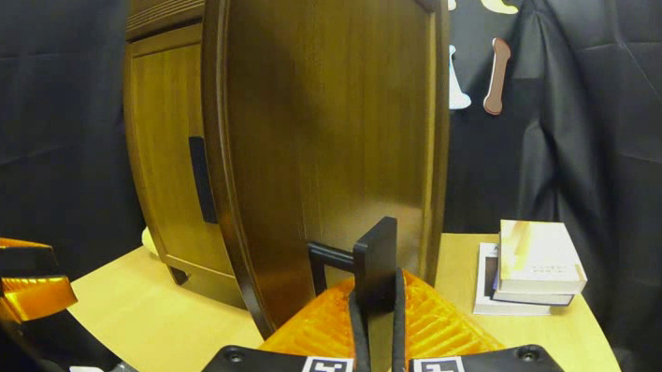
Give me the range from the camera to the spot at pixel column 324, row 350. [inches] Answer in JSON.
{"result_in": 3.3}
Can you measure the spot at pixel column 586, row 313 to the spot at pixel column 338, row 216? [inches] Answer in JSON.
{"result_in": 24.6}
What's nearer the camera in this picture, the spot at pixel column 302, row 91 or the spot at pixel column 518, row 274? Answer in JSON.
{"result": "spot at pixel column 302, row 91"}
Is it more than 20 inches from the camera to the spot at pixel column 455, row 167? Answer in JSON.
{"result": true}
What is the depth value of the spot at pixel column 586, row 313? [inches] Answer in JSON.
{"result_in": 15.6}
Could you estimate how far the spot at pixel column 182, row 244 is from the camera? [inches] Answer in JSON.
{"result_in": 21.5}
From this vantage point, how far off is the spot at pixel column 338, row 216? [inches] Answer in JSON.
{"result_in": 7.0}
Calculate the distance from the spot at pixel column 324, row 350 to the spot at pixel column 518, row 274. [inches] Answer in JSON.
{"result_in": 20.8}
